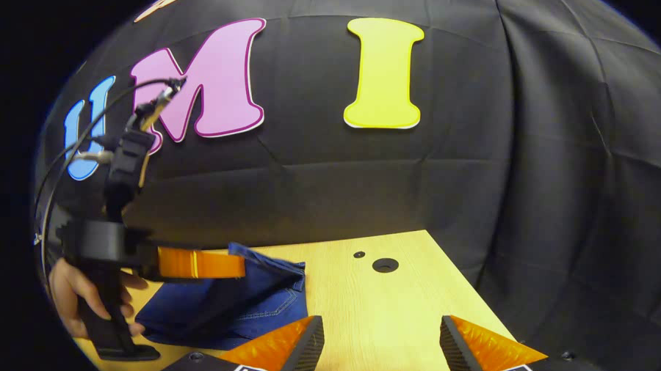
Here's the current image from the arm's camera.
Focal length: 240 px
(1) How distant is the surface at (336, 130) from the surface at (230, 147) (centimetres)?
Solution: Approximately 22.6 centimetres.
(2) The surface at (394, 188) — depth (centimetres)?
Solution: About 53.1 centimetres.
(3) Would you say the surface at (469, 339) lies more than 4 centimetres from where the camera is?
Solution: Yes
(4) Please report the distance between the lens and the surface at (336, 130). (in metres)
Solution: It's about 0.470 metres away.
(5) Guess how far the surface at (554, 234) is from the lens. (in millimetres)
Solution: Its depth is about 386 millimetres.
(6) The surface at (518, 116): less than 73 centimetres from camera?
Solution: Yes
